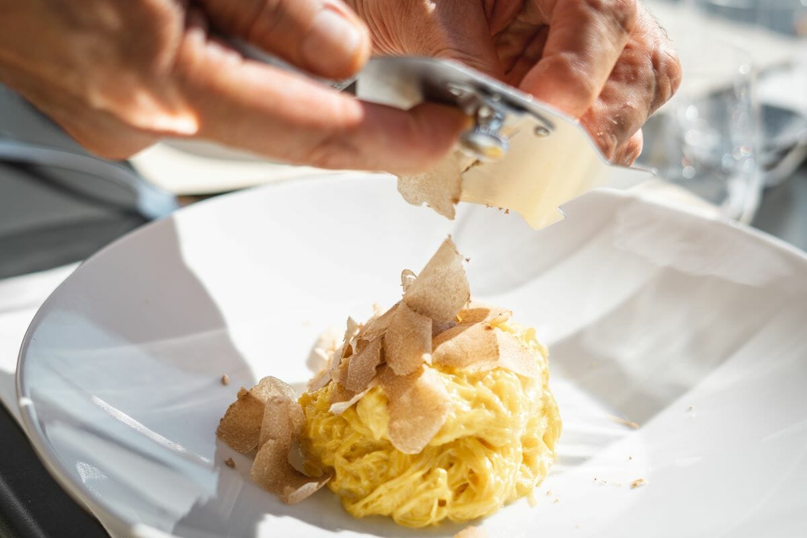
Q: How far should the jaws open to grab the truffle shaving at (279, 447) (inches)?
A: 1.1 inches
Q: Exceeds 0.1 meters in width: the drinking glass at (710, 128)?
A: No
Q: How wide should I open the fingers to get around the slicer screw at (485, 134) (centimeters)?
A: 1.3 centimeters
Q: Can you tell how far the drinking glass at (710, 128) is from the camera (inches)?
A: 28.1 inches
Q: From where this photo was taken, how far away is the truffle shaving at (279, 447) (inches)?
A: 17.2 inches
